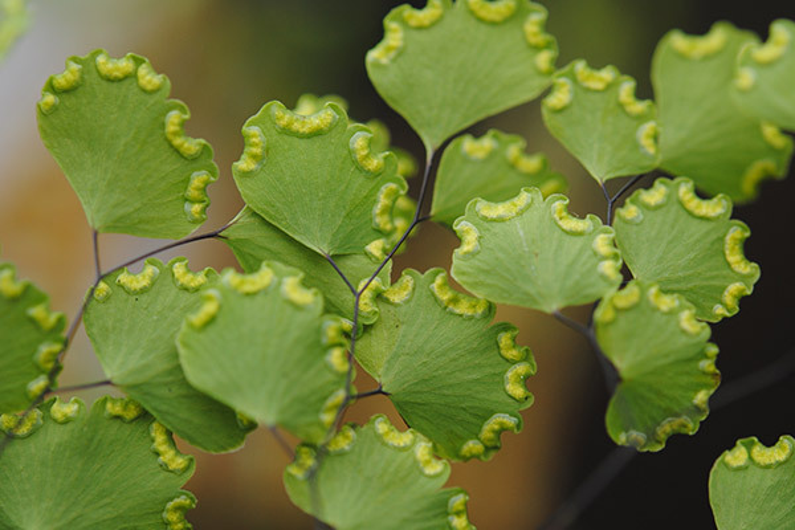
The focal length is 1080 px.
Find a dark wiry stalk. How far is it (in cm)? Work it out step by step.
Pixel: (355, 334)
Endpoints: (316, 528), (429, 151)
Span in the image = sqrt((429 - 316)^2 + (528 - 151)^2) = 394 px
Actual span: about 2.7 cm
Distance from the camera = focal length * actual span / span in the image = 1080 * 2.7 / 394 = 7.4 cm
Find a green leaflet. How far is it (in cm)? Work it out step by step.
Pixel: (151, 349)
Endpoints: (119, 270), (208, 451)
Span in the image = sqrt((208 - 119)^2 + (451 - 270)^2) = 202 px
Actual span: about 1.5 cm
Distance from the camera = focal length * actual span / span in the image = 1080 * 1.5 / 202 = 8.0 cm
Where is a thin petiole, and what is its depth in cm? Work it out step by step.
Pixel: (174, 245)
Endpoints: (102, 274), (235, 220)
Span in the image = sqrt((235 - 102)^2 + (274 - 220)^2) = 144 px
Actual span: about 1.1 cm
Distance from the camera = focal length * actual span / span in the image = 1080 * 1.1 / 144 = 8.2 cm
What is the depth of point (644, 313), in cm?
7.1
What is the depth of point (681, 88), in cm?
8.4
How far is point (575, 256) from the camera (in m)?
0.075
